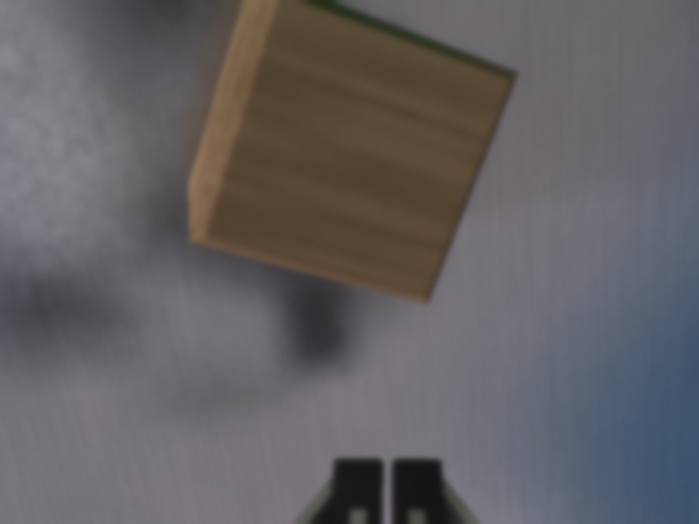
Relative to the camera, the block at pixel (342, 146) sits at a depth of 9.0 centimetres.
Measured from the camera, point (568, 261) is 13.5 centimetres away.
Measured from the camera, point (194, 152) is 11.8 centimetres away.
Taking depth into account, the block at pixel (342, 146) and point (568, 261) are 6.0 centimetres apart.
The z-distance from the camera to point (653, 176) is 13.3 centimetres.
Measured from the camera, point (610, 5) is 12.2 centimetres away.
